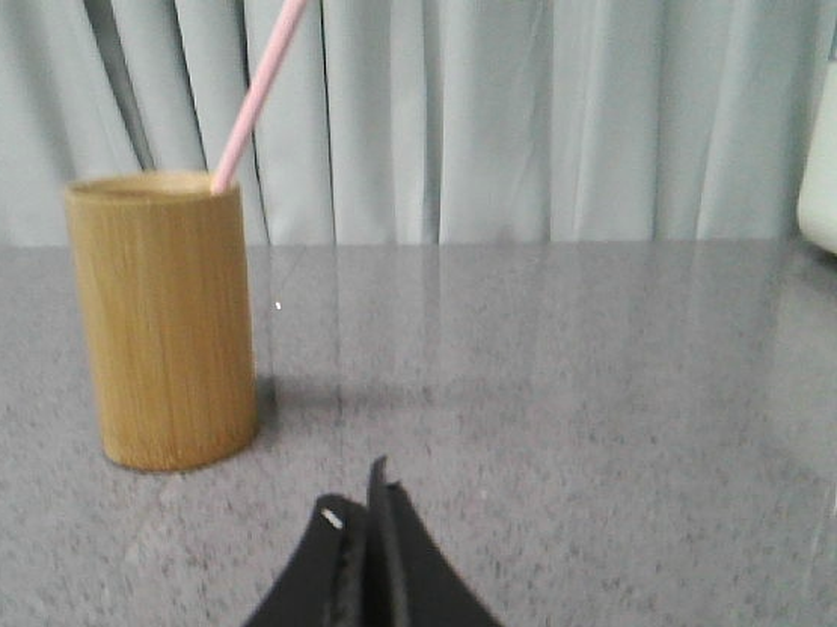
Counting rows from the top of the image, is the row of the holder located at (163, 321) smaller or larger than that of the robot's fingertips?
Smaller.

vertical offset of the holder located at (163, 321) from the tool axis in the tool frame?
Down: 0.036 m.

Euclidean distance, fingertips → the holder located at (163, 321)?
0.237 m.

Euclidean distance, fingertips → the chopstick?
0.253 m.

